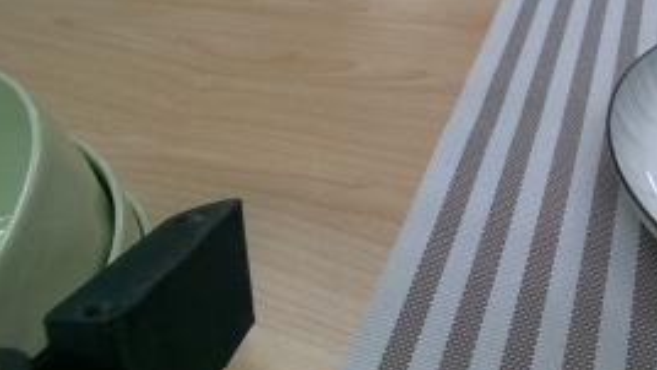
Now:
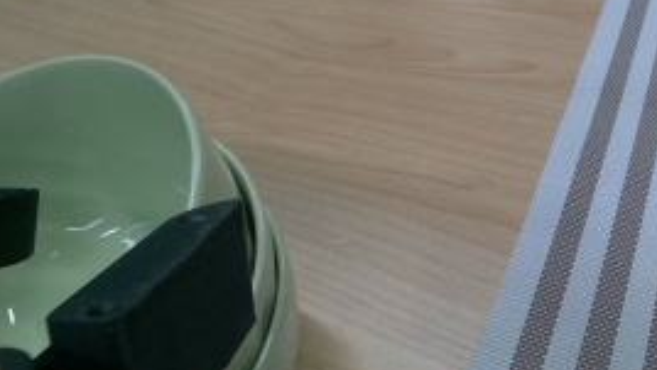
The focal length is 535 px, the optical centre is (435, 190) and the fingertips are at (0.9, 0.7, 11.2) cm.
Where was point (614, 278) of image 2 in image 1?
[484, 267]
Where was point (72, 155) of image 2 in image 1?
out of view
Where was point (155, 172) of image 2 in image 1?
[10, 177]
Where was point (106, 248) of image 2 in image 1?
out of view
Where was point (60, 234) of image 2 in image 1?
out of view
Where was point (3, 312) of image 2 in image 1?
out of view
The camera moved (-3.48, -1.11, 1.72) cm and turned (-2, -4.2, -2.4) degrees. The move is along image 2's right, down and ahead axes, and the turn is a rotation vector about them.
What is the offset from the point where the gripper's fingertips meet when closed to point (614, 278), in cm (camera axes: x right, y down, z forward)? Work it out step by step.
Match in image 1: (484, 267)
Lens distortion: small
Corrected for the turn = (484, 267) rotated by (2, 4.2, 2.4) degrees = (521, 251)
Shift in x = 521 - 614 = -93 px
Pixels from centre = 521 - 435 = 86 px
Depth = (focal length * move right - pixels from centre * move ahead) / shift = (535 * (-3.48) - 86 * 1.72) / (-93) = (-1861.8 - 147.92) / (-93) = -2009.72 / (-93) = 21.6 cm
Right of the camera = (x - centre x) * depth / focal length = (614 - 435) * 21.6 / 535 = 7.2 cm
Down from the camera = (y - centre y) * depth / focal length = (278 - 190) * 21.6 / 535 = 3.6 cm
Offset = (right, down, depth) - fingertips = (7.2, 3.6, 21.6) - (0.9, 0.7, 11.2) = (6.3, 2.9, 10.4) cm
If I closed now, would that point be between the fingertips? no
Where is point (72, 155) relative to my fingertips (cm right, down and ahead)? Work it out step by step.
Match in image 1: out of view, so can't triangulate
Estimated depth ≈ 17.9 cm
Right of the camera ≈ -12.3 cm
Down from the camera ≈ -1.2 cm
Offset = (right, down, depth) - fingertips = (-12.3, -1.2, 17.9) - (0.9, 0.7, 11.2) = (-13.2, -1.9, 6.7) cm
If I closed now, would that point be between the fingertips? no
